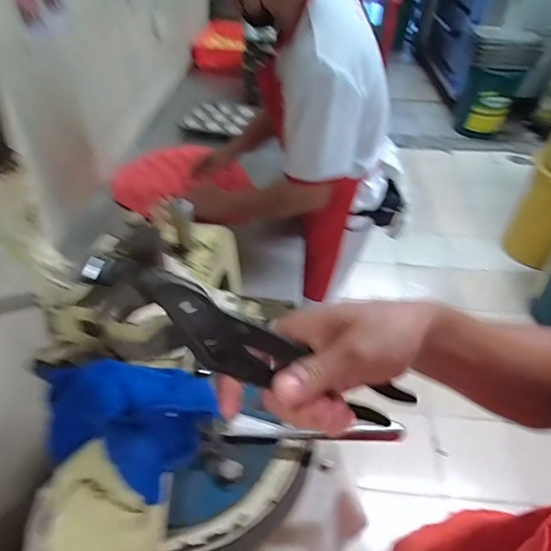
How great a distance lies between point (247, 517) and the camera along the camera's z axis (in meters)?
0.53

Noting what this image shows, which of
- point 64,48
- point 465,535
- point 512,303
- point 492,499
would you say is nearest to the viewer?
point 465,535

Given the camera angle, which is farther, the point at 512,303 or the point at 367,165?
the point at 512,303

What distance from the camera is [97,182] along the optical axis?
44.95 inches

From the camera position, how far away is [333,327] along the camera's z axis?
0.822 ft

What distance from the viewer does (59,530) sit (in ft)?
1.08

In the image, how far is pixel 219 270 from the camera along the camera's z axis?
64.4 cm

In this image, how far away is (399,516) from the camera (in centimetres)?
132.5

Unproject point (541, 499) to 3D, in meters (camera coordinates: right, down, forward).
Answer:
(0.892, 0.750, 1.361)

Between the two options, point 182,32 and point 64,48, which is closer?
point 64,48

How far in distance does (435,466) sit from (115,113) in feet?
5.29

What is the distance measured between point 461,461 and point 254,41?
1.76 m

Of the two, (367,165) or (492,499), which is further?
(492,499)

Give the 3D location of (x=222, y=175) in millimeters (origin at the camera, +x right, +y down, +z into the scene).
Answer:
(-156, -294, 1165)

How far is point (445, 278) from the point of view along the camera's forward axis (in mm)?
2034

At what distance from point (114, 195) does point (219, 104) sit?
2.244 feet

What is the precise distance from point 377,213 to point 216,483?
0.81m

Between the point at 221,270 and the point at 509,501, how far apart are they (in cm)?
142.3

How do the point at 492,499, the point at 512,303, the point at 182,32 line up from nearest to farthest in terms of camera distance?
1. the point at 492,499
2. the point at 182,32
3. the point at 512,303

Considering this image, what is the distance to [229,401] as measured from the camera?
24.4 centimetres

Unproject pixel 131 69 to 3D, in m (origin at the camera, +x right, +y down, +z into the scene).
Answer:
(-0.455, -0.651, 1.244)

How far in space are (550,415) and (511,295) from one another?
6.026ft

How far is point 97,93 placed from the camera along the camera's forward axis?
42.93 inches
